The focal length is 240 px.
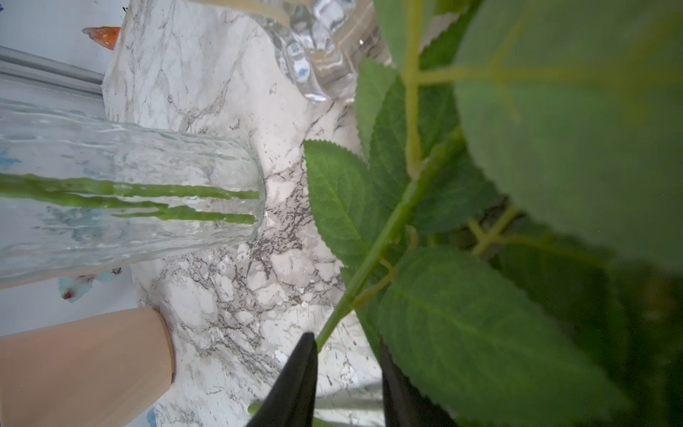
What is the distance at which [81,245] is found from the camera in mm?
104

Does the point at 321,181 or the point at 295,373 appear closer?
the point at 295,373

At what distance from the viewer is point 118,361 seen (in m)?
0.248

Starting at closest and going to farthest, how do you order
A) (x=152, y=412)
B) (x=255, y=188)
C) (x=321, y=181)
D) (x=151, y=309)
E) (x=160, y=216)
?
1. (x=321, y=181)
2. (x=160, y=216)
3. (x=255, y=188)
4. (x=151, y=309)
5. (x=152, y=412)

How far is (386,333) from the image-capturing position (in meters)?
0.071

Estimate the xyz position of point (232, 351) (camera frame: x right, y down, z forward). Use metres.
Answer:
(-0.097, 0.114, 0.210)

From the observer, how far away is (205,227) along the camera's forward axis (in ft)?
0.464

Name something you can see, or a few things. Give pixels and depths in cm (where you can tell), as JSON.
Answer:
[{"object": "table", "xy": [228, 288], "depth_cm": 20.5}, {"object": "leafy stem", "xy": [373, 251]}]

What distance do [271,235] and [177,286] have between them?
18.6 centimetres

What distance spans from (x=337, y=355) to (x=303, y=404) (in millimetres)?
69

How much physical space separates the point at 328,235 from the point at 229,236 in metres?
0.092

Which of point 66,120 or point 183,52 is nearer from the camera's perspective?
point 66,120

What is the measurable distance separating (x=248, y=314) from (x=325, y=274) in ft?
0.305

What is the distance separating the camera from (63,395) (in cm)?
21.0

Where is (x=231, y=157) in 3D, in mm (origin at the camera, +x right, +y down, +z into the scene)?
(-72, -33, 154)

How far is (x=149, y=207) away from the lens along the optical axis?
4.64 inches

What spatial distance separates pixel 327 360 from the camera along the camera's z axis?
0.469 ft

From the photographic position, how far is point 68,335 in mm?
239
